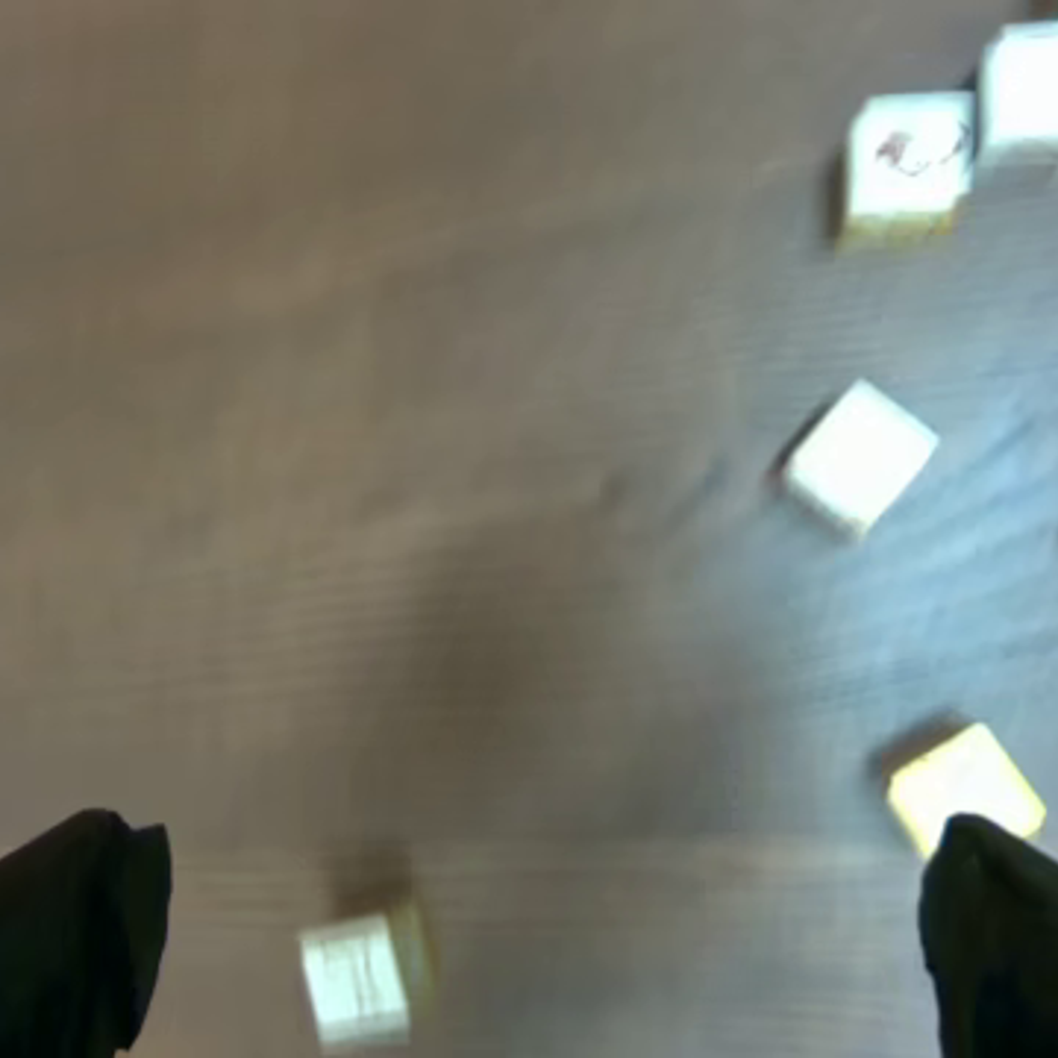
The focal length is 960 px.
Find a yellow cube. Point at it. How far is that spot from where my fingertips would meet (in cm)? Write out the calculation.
Where the fingertips would meet: pixel (499, 869), depth ≈ 9.5 cm
Yellow cube: pixel (959, 780), depth ≈ 25.9 cm
Forward = object depth − fingertip depth = 25.9 − 9.5 = 16.4 cm
Right of the fingertips ≈ 12.4 cm
Down from the fingertips ≈ 3.4 cm
Distance = √(forward² + right² + down²) = √(16.4² + 12.4² + 3.4²) = 20.8 cm
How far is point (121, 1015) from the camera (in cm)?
9.2
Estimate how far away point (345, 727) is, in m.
0.33
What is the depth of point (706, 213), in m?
0.32
